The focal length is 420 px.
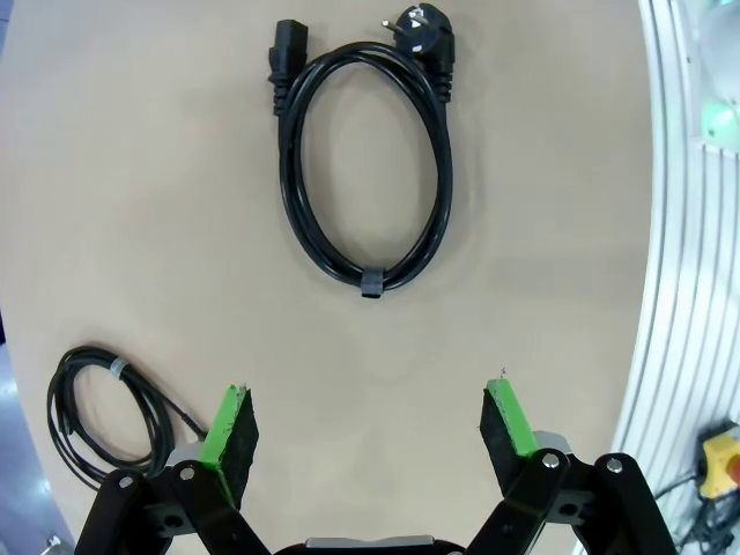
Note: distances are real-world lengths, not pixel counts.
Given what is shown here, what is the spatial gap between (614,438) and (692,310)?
0.775ft

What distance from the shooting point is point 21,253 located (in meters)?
0.306

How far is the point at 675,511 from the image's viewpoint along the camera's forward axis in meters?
0.445

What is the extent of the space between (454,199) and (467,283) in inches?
2.16

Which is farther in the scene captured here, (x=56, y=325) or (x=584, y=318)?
(x=56, y=325)

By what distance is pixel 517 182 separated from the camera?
9.86 inches

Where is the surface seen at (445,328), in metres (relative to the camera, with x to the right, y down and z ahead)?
(0.051, 0.029, 0.274)

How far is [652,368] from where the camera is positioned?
1.340 ft

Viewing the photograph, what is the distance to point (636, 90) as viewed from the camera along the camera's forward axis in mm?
226

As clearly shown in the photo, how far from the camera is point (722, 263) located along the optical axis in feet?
1.225

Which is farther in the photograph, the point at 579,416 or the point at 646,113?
the point at 579,416

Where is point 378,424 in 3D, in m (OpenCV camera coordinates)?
(0.007, 0.102, 0.294)

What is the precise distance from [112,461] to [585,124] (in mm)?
489

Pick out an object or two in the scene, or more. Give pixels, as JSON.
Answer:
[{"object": "power cable", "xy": [370, 279]}]

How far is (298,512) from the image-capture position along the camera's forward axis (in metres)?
0.320

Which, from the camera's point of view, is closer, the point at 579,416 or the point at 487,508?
the point at 579,416

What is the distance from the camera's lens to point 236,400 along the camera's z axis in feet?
0.419

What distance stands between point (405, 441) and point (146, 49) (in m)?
0.361
